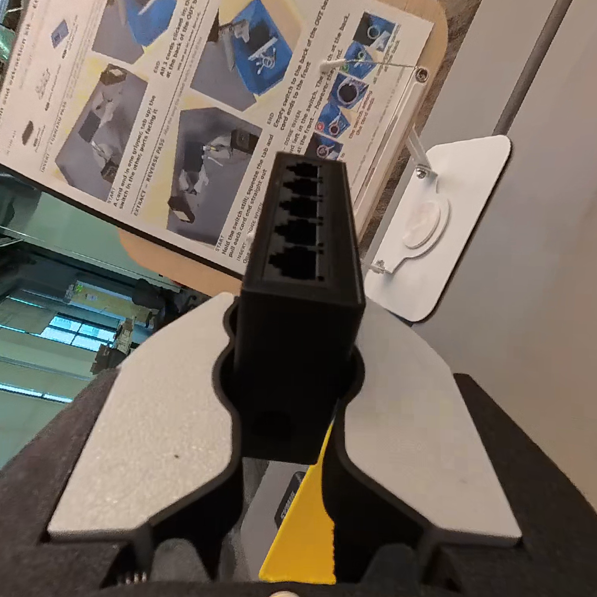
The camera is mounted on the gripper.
Q1. From where the camera sits, does the surface at [344, 389] lie nearer than the board at [202, 82]? True or false?
A1. True

Q2. Compare the depth of the black ethernet switch at [300, 256] and the surface at [411, 52]. Which is farther? Answer in a sentence.
A2. The surface at [411, 52], it's more distant.

Q3. Distance of the black ethernet switch at [300, 256] relative to the board at [202, 82]? Tell me briefly.
A3. Looks like 15.3 inches.

Q4. Which is more close to camera, the surface at [577, 256] or the surface at [293, 481]? Answer in a sentence.
A4. It looks like the surface at [577, 256] is nearer.

Q5. What's the depth to the surface at [499, 15]? Answer in a sentence.
A5. The surface at [499, 15] sits about 22.7 inches away.

Q6. Tell me the distance between the camera and the surface at [31, 445]. Answer in a sentence.
A6. The camera is 2.9 inches from the surface at [31, 445].

Q7. How far into the scene is the surface at [138, 73], counting from the camera? Answer in a sentence.
A7. It's 16.8 inches away.

Q8. Please give distance of the surface at [577, 256] from the surface at [293, 481]. Tell me briefly.
A8. roughly 14.9 inches

